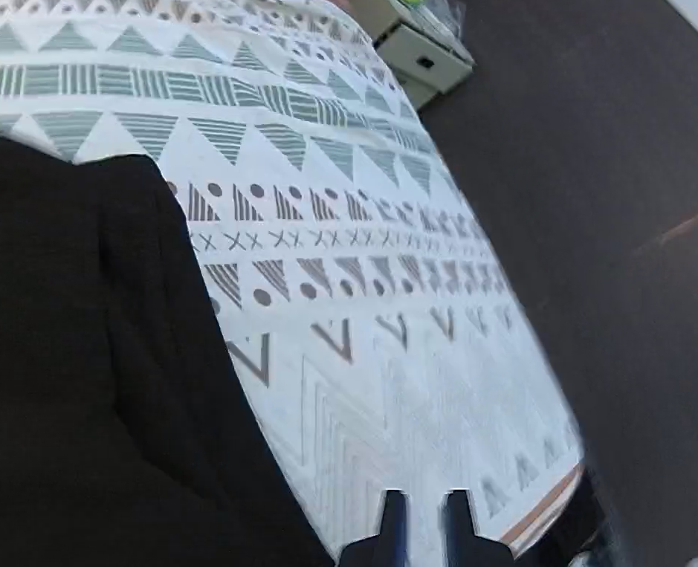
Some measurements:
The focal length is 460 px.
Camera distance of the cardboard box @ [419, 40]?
About 1426 mm.
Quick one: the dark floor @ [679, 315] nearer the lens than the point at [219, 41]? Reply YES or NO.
NO.
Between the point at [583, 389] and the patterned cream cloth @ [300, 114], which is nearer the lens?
The patterned cream cloth @ [300, 114].
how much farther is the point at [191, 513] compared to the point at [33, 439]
About 34 mm.
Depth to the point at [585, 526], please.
About 1035 mm.
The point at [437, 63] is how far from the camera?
About 1555 mm.
